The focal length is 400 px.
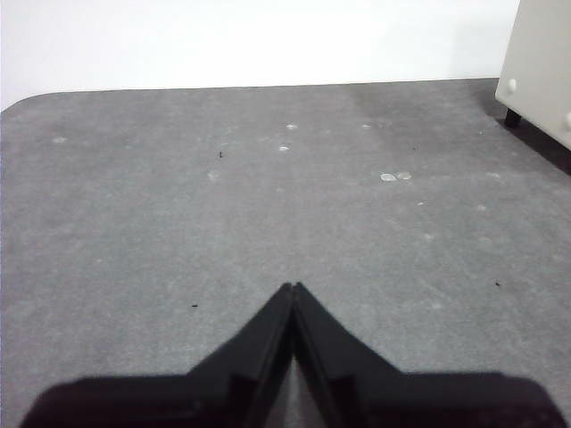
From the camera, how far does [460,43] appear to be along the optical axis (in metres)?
0.714

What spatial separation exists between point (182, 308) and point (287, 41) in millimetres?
542

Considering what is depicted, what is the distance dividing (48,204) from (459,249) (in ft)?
1.256

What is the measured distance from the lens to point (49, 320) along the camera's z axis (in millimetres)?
277

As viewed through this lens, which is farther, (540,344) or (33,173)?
(33,173)

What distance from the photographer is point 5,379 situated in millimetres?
239

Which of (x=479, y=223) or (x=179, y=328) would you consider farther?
(x=479, y=223)

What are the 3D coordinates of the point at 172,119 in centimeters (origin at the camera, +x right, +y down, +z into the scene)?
(-17.3, -13.8, 58.9)

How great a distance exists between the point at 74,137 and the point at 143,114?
10.8 cm

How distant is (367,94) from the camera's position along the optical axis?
677 mm

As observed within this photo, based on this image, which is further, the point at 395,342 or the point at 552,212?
the point at 552,212

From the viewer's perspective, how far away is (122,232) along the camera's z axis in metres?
0.359

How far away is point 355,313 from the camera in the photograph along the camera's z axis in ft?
0.912

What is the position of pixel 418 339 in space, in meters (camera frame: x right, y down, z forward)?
(0.081, 0.080, 0.260)

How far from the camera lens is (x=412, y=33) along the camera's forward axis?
27.46 inches

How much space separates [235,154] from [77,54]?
382mm

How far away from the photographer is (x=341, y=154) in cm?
48.8
